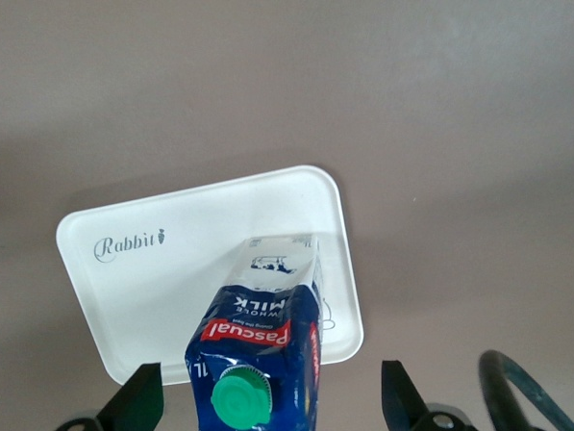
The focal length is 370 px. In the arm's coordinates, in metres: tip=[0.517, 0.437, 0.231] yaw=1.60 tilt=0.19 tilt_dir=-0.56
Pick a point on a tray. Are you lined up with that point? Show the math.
Tray: pixel (161, 280)
Spot straight below the gripper: (305, 236)
Gap right in the image ≈ -0.158 m
Gap up in the image ≈ -0.054 m
Image right, in the arm's axes = (cos(yaw), sin(yaw)) = (cos(1.60), sin(1.60)) = (-0.029, 1.000)
Image up, in the arm's axes = (-sin(yaw), cos(yaw)) = (-1.000, -0.029)
Move = gap right × image right + gap up × image up = -0.158 × (-0.029, 1.000) + (-0.054) × (-1.000, -0.029) = (0.059, -0.156) m
Goal = tip + move = (0.517, 0.437) + (0.059, -0.156) = (0.576, 0.281) m
Distance to move = √(0.059² + (-0.156)²) = 0.167 m
Lined up (within 0.02 m)? 0.167 ≥ 0.02, so no
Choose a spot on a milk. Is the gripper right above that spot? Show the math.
Milk: pixel (261, 336)
Spot straight below the gripper: (305, 236)
Gap right in the image ≈ -0.014 m
Gap up in the image ≈ -0.016 m
Image right, in the arm's axes = (cos(yaw), sin(yaw)) = (cos(1.60), sin(1.60)) = (-0.029, 1.000)
Image up, in the arm's axes = (-sin(yaw), cos(yaw)) = (-1.000, -0.029)
Move = gap right × image right + gap up × image up = -0.014 × (-0.029, 1.000) + (-0.016) × (-1.000, -0.029) = (0.016, -0.014) m
Goal = tip + move = (0.517, 0.437) + (0.016, -0.014) = (0.533, 0.423) m
Distance to move = √(0.016² + (-0.014)²) = 0.021 m
Lined up (within 0.02 m)? 0.021 ≥ 0.02, so no
